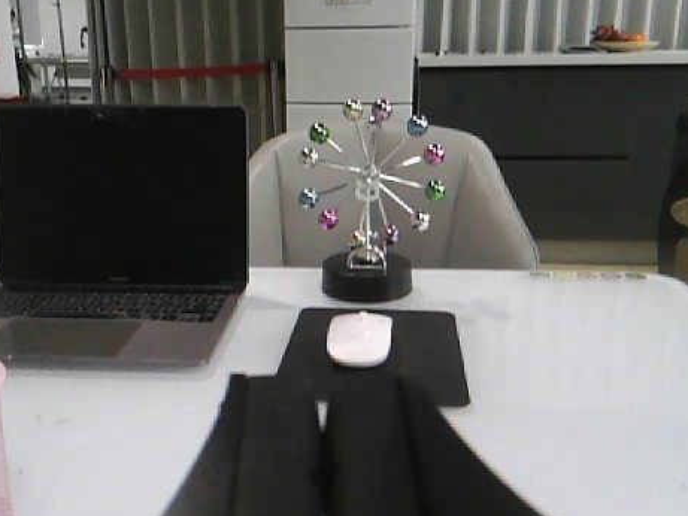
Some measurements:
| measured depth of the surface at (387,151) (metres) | 1.12 |
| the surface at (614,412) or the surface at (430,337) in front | surface at (614,412) |
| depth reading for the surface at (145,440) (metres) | 0.54 |
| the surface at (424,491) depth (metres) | 0.09 |
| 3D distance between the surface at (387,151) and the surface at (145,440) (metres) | 0.69 |
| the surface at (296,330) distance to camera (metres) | 0.74 |
